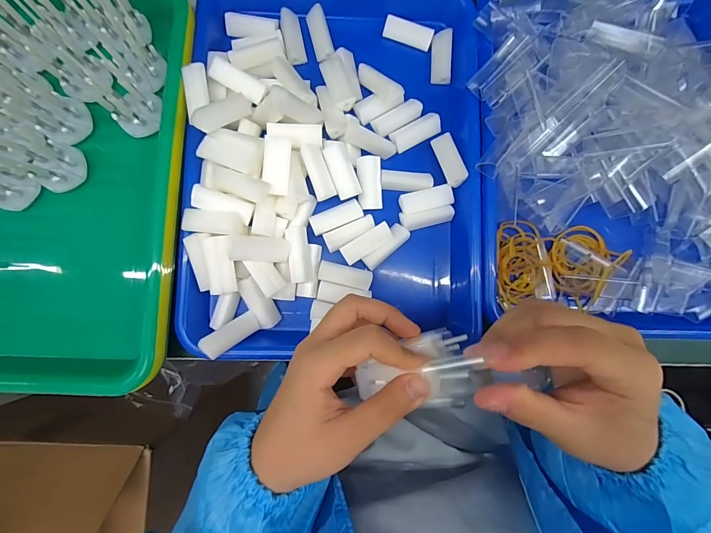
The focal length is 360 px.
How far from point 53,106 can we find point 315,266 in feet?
0.82

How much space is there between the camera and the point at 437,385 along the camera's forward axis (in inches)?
8.39

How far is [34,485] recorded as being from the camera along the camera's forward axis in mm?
484

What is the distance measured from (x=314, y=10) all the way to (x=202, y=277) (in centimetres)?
26.0

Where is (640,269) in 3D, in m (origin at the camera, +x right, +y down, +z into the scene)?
(0.260, 0.002, 0.328)

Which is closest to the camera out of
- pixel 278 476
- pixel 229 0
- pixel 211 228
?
pixel 278 476

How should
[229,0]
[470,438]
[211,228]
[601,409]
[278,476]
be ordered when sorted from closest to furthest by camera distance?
[601,409]
[278,476]
[211,228]
[229,0]
[470,438]

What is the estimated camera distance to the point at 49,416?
0.60 meters

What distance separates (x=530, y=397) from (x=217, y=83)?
0.32 metres

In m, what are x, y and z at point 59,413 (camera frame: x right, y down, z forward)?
(-0.496, 0.244, 0.601)

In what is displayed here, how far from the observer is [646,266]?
325 millimetres

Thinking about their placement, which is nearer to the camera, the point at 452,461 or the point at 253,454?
the point at 253,454

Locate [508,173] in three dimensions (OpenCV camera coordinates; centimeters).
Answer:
(13.6, -8.3, 31.4)

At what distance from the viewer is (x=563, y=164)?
31.5 centimetres

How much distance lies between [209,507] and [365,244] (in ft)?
0.69

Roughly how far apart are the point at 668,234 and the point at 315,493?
36.1 centimetres

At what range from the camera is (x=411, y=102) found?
318 mm

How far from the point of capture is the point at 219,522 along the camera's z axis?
214 millimetres

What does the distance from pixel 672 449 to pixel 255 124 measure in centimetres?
35.6

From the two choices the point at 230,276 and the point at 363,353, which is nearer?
the point at 363,353

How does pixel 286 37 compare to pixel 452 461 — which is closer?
pixel 286 37

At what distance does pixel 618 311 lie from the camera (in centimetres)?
33.5

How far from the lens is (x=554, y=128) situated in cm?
30.8
